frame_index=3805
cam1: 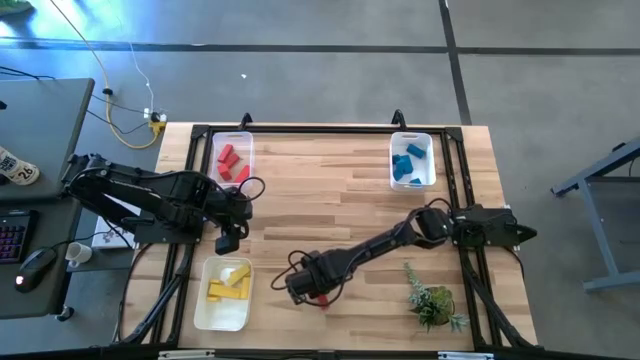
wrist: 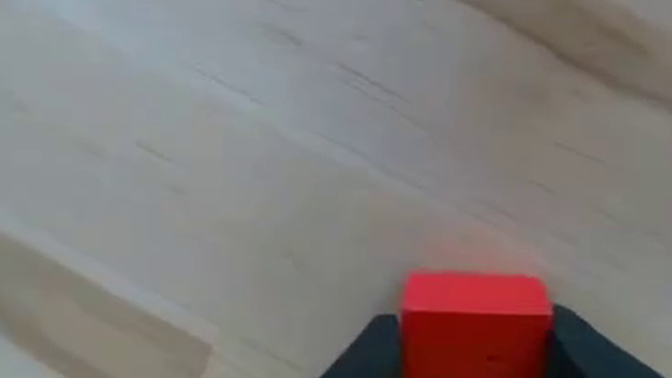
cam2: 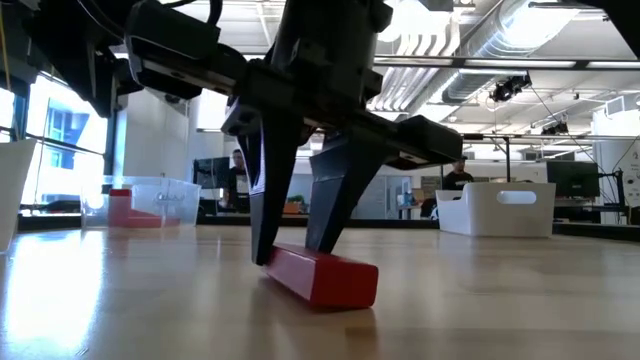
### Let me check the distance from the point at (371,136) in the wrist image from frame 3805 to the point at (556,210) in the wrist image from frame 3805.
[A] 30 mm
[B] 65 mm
[A] 30 mm

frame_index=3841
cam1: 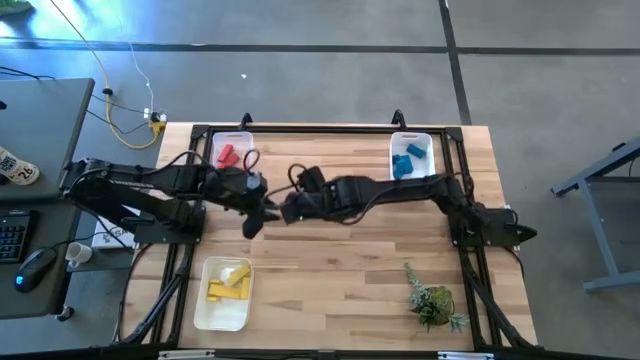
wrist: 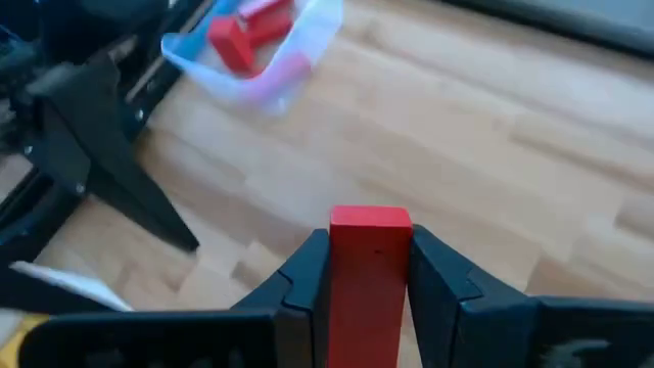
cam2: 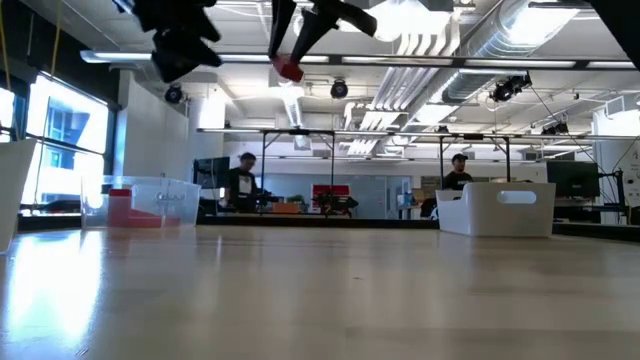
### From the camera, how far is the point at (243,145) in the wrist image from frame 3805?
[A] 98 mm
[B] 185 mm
[A] 98 mm

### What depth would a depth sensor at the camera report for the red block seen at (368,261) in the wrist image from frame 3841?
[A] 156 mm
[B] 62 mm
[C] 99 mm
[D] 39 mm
[C] 99 mm

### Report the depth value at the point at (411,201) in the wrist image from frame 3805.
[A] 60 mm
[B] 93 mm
[B] 93 mm

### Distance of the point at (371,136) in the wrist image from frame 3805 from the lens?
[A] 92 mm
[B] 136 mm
[A] 92 mm

